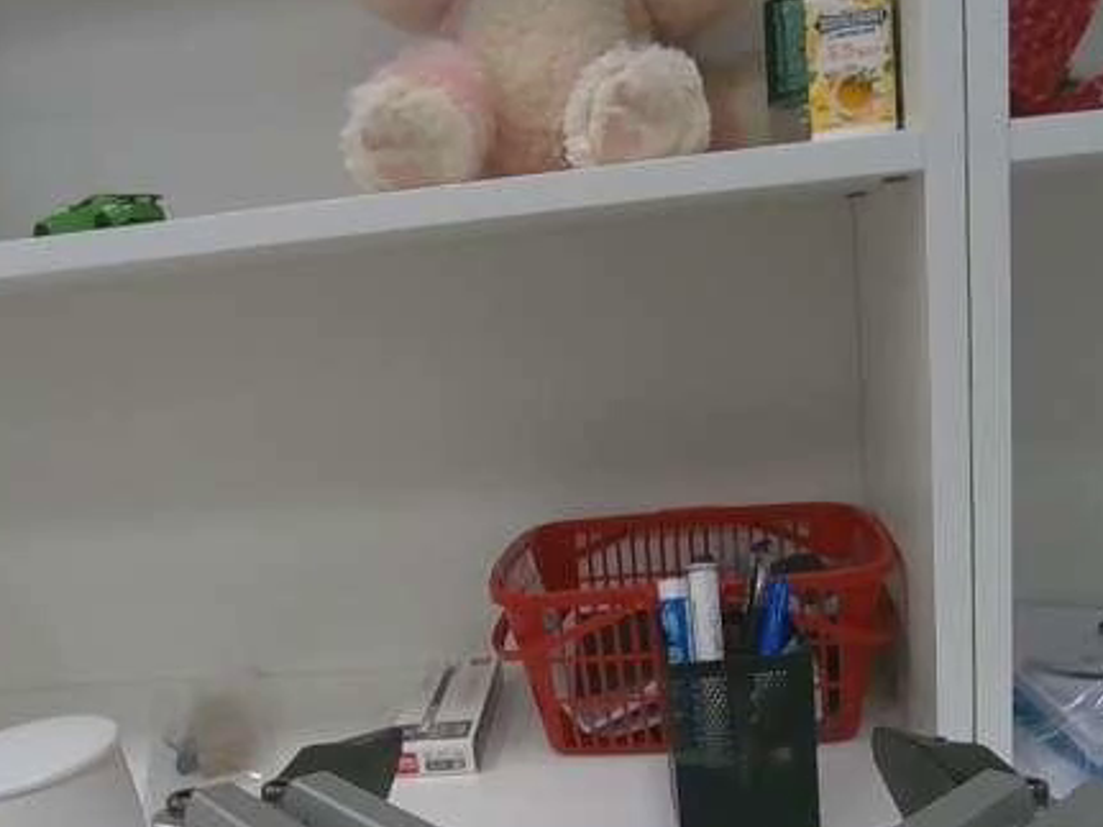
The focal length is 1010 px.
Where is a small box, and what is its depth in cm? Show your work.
Position in the image: (444, 725)
Opposite edges: (400, 715), (490, 715)
Span in pixels = 490 − 400 = 90 px
True span ≈ 6.2 cm
Depth = focal length × true span / span in pixels = 1010 × 6.2 / 90 = 69.6 cm
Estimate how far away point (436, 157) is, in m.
0.51
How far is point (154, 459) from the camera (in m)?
0.79
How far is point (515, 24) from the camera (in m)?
0.56
